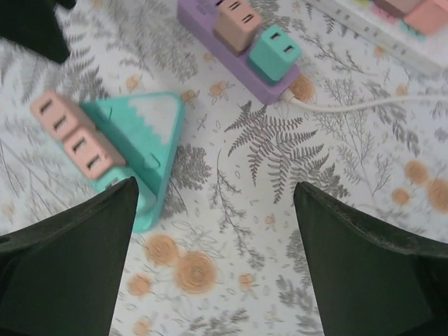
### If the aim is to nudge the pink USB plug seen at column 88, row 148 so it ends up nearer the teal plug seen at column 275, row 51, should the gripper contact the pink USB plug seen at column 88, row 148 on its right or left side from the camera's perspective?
Left.

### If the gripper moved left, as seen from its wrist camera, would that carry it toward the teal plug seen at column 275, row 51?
No.

